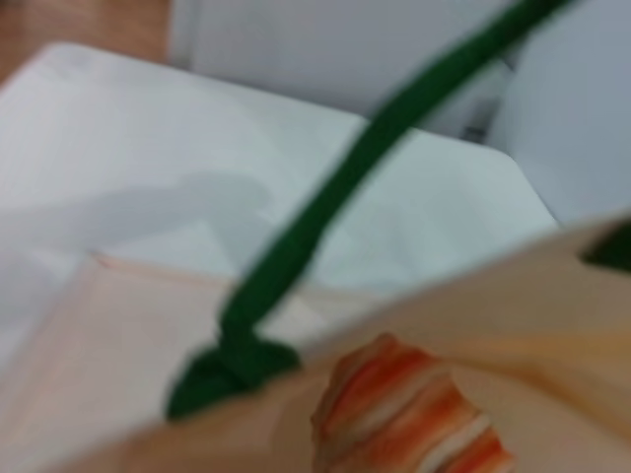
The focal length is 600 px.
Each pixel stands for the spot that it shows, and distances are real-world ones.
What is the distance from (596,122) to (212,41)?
46.6 cm

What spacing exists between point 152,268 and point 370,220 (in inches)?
8.99

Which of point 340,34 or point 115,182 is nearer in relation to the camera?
point 115,182

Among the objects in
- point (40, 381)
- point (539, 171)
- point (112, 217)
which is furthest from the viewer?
point (539, 171)

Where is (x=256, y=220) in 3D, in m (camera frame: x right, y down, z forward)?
(-0.058, -0.016, 0.528)

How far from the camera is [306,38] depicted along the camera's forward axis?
2.527 ft

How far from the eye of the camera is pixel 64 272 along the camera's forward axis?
41.8 centimetres

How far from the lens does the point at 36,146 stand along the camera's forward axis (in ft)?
1.725

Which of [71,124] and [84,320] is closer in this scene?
[84,320]

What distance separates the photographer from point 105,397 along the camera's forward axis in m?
0.352

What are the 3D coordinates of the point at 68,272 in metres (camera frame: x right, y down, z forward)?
(-0.177, 0.024, 0.419)

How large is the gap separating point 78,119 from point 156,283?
0.239 m

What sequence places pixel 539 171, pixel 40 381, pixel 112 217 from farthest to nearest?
pixel 539 171 > pixel 112 217 > pixel 40 381

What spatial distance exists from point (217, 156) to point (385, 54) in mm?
320

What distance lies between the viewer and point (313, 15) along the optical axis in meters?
0.755

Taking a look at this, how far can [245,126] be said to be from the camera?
66.9 cm

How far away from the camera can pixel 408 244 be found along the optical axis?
1.874 ft

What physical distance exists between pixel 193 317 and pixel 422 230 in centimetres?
27.0

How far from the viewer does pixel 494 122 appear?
86.8 centimetres

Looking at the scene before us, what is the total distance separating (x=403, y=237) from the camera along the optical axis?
1.897 ft

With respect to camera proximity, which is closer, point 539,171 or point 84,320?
point 84,320

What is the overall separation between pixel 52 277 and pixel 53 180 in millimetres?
118

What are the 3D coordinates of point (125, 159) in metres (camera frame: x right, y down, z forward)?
(-0.180, -0.072, 0.551)
